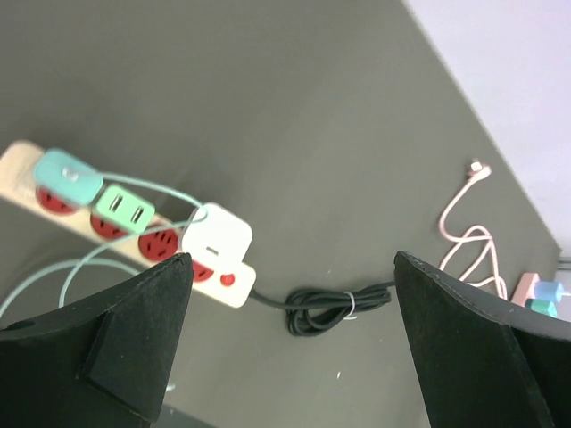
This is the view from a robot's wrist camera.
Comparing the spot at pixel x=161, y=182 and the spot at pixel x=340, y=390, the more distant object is the spot at pixel x=340, y=390.
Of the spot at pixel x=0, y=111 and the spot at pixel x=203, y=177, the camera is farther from the spot at pixel x=203, y=177.
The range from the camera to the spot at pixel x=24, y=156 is 27.7 centimetres.
